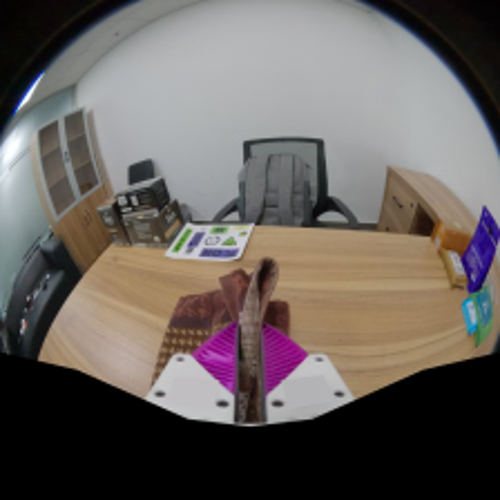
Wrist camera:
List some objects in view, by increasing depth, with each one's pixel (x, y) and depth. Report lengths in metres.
white printed sheet: [193, 242]; 0.476 m
gray backpack: [273, 190]; 0.814 m
black office chair: [311, 150]; 0.839 m
black office chair: [139, 172]; 1.589 m

